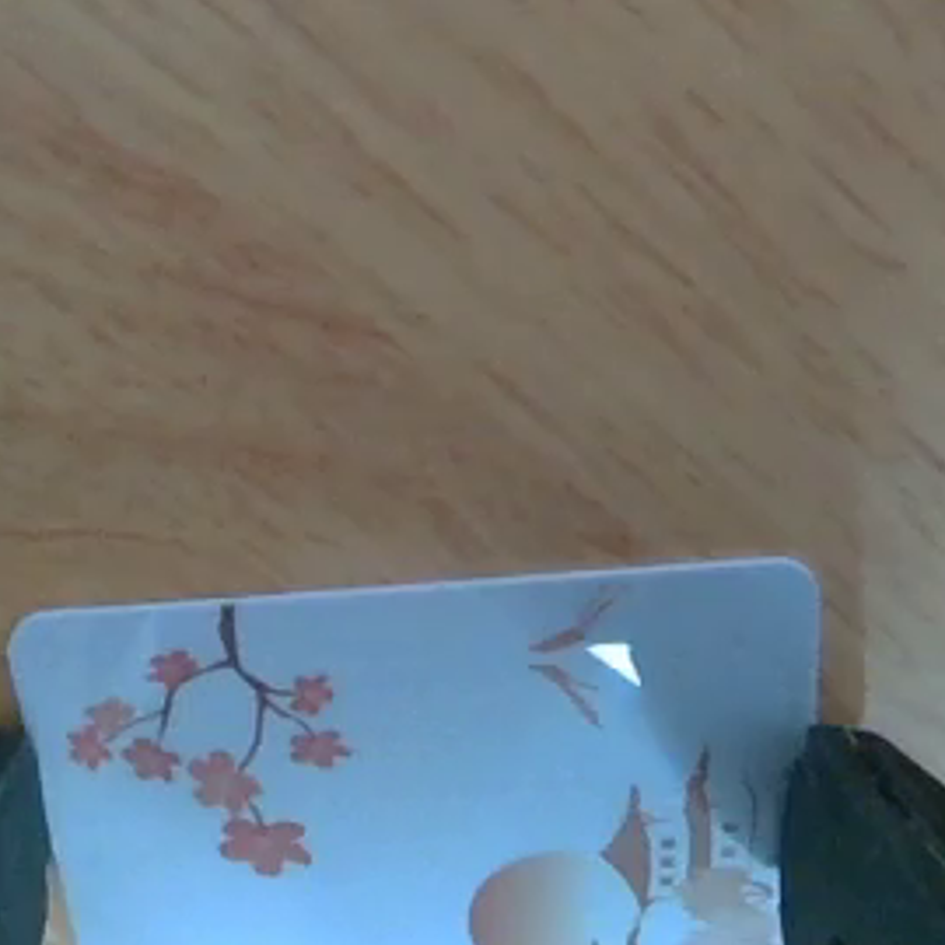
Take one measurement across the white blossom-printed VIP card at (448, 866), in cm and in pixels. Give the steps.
Real size ≈ 5.0 cm
Endpoints: (61, 866), (771, 866)
Apparent size = 771 - 61 = 710 px
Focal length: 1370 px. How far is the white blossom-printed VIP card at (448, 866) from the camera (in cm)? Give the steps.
Distance from the camera = focal length × real size / apparent size = 1370 × 5.0 / 710 = 9.6 cm
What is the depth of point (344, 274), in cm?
8.0
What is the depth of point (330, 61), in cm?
7.6
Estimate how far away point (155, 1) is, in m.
0.074
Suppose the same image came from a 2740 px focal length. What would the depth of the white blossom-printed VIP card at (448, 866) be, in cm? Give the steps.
Distance from the camera = focal length × real size / apparent size = 2740 × 5.0 / 710 = 19.3 cm
